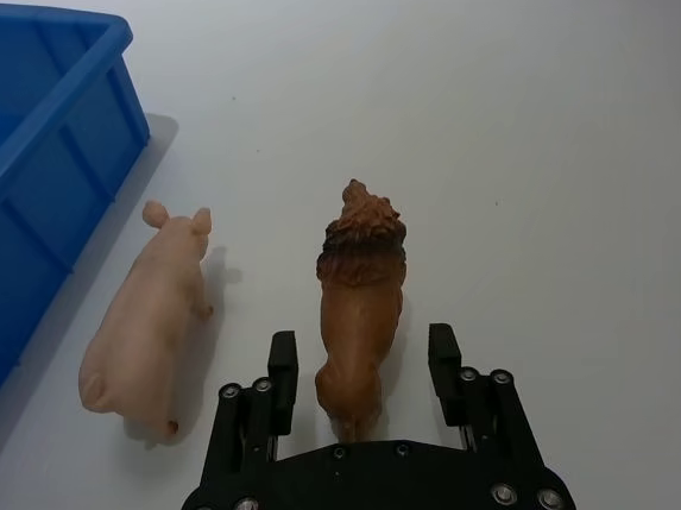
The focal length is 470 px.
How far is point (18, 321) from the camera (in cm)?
19.9
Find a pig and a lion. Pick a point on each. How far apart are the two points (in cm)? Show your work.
Pig: at (150, 321), depth ≈ 16.5 cm
Lion: at (363, 308), depth ≈ 16.4 cm
Offset in the image plane ≈ 7.5 cm
Depth offset = 16.5 - 16.4 = 0.1 cm
Distance = √(offset in the image plane² + depth offset²) = √(7.5² + 0.1²) = 7.5 cm
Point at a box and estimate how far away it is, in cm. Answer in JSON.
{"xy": [44, 165], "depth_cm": 20.0}
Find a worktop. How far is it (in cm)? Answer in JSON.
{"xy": [565, 177], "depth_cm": 27.7}
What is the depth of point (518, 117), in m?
0.31
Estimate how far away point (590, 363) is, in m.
0.20
